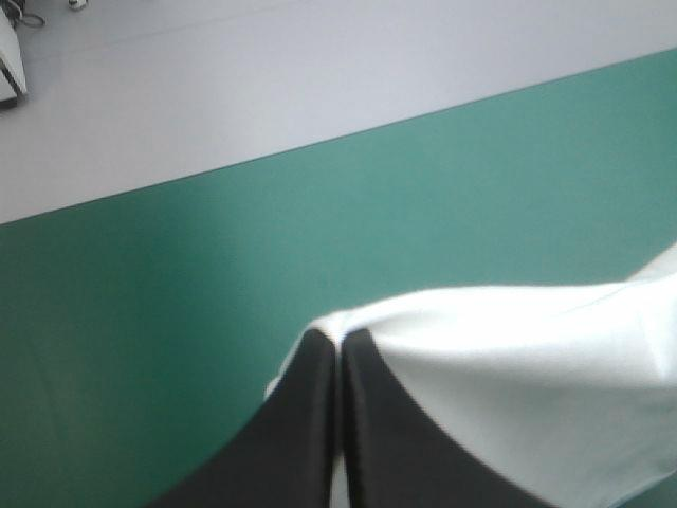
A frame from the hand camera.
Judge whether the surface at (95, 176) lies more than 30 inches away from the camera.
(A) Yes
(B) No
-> A
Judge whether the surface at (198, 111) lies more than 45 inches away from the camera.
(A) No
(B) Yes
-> B
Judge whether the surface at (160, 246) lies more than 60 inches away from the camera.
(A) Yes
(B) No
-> B
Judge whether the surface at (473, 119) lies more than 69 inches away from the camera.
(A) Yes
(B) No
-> B
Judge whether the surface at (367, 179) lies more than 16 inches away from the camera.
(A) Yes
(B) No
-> A
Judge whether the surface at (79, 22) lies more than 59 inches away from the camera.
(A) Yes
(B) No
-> A
